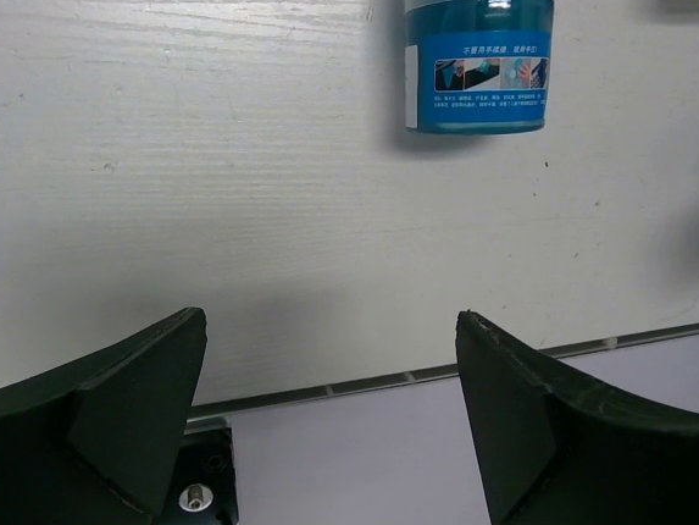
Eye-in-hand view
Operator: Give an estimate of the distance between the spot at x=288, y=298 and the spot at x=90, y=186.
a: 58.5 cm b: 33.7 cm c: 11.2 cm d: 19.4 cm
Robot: c: 11.2 cm
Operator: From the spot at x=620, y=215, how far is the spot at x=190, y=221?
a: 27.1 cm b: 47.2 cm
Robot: a: 27.1 cm
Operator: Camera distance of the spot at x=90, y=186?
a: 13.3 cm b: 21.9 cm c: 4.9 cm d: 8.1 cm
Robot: b: 21.9 cm
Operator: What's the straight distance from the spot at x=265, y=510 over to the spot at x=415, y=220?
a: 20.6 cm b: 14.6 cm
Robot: a: 20.6 cm
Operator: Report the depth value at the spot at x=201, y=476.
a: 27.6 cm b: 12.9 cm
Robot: a: 27.6 cm
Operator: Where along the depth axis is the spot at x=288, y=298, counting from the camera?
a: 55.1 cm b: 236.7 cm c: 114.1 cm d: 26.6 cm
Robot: d: 26.6 cm
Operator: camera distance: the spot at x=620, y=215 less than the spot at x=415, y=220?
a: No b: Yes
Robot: a: No
